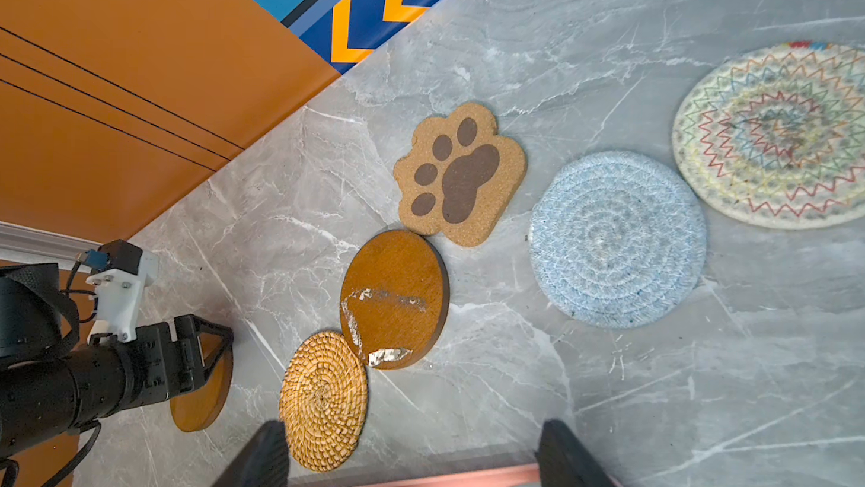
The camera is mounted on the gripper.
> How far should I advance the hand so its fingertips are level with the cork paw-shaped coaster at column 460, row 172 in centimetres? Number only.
25.4
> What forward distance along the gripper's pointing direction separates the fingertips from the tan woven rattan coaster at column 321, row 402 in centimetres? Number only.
18.6
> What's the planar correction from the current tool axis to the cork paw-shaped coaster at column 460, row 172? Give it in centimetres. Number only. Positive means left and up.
-3.9, -3.6
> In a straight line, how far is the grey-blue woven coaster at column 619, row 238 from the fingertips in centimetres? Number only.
20.7
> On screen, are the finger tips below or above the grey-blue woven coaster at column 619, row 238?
below
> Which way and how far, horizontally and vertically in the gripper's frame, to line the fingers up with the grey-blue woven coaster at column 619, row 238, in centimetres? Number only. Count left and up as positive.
-13.0, -4.0
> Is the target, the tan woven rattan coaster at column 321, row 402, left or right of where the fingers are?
left
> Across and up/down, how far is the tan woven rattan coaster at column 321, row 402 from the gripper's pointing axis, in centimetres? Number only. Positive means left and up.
8.4, -21.3
